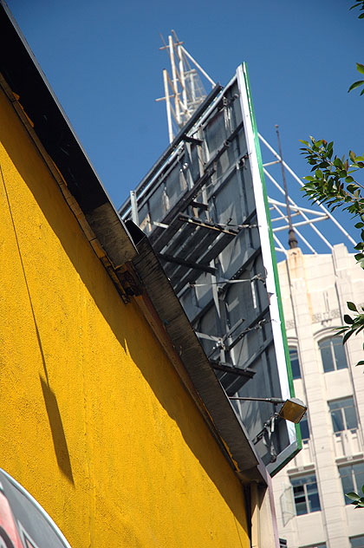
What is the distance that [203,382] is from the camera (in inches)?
333

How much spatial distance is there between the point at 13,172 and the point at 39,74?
34.0 inches

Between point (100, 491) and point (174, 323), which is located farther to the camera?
point (174, 323)

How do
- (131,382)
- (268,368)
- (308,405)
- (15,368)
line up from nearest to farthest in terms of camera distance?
(15,368)
(131,382)
(268,368)
(308,405)

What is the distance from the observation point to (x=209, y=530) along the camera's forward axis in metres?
8.07

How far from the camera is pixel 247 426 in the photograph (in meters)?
12.8

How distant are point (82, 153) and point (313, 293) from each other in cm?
4246

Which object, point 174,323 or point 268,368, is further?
point 268,368

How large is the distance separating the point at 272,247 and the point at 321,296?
113 ft

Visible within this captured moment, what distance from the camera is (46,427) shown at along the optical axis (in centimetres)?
484

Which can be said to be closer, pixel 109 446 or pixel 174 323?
pixel 109 446

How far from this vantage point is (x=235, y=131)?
48.8 ft

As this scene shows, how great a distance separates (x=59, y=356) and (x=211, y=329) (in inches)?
354

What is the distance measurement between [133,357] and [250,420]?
6.27 m

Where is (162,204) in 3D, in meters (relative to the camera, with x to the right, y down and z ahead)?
(-0.39, -1.40, 16.14)

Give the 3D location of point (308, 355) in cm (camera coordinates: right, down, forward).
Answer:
(729, 465, 4625)

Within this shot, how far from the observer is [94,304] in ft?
20.5

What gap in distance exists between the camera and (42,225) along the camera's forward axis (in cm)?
555

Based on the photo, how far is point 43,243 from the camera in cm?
548

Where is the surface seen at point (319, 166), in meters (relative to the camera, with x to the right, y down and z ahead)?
(1.38, -1.08, 8.08)

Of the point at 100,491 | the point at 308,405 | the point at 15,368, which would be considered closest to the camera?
the point at 15,368

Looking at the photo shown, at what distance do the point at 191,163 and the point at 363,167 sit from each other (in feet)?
26.6

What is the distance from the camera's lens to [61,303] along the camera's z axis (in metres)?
5.55
